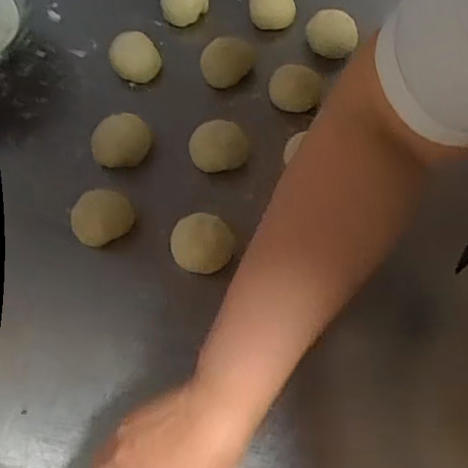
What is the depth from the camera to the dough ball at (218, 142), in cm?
56.2
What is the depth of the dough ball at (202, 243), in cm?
50.4
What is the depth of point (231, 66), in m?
0.602
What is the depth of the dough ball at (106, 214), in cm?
51.3
